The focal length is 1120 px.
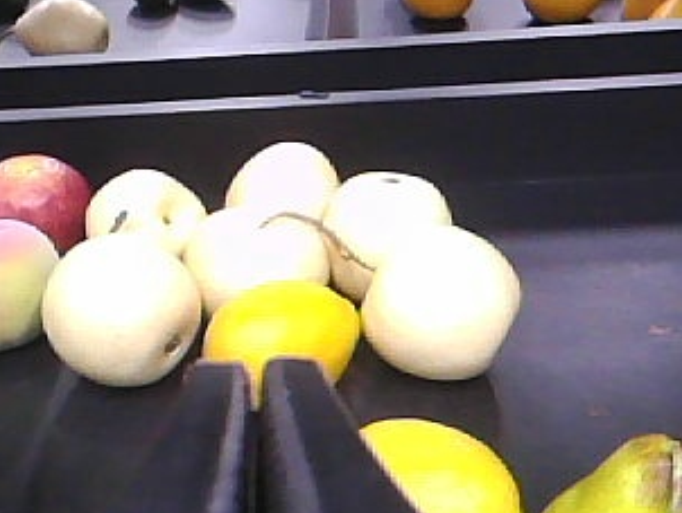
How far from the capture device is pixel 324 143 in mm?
809

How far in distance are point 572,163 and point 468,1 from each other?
0.39 meters

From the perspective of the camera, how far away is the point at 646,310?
670 millimetres

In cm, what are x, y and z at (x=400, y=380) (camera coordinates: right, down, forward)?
(3.1, 6.6, 61.1)

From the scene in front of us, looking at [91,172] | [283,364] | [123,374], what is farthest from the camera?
[91,172]

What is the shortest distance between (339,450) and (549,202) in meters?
0.72

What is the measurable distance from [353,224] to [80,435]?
0.640 ft

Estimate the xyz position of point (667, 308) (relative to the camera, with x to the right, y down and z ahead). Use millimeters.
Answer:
(187, 29, 672)

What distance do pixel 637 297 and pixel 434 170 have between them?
0.642ft

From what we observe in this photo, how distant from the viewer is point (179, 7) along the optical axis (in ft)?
4.13

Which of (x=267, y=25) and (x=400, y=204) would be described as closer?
(x=400, y=204)

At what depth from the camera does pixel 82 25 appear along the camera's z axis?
40.56 inches

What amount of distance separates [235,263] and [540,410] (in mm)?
178

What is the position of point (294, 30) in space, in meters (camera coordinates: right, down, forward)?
(-0.049, -0.240, 1.175)

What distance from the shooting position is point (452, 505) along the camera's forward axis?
1.491 feet

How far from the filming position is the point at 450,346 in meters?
0.58

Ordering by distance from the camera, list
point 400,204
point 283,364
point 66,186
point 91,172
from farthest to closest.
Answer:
1. point 91,172
2. point 66,186
3. point 400,204
4. point 283,364

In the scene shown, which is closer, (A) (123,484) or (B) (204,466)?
(B) (204,466)

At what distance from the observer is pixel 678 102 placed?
2.659ft

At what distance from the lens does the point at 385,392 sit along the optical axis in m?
0.60

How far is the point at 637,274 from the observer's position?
70.9 cm

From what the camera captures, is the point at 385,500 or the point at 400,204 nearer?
the point at 385,500

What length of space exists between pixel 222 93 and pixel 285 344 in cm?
38.3
